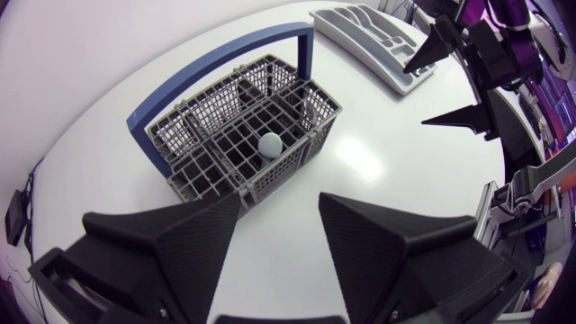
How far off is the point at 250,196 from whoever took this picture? 249 mm
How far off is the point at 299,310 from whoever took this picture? 232 mm
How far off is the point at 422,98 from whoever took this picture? 438 mm
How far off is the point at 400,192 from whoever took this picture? 322 mm
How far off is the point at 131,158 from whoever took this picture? 335 mm
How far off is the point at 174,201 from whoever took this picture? 304 mm
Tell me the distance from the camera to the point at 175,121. 232 mm
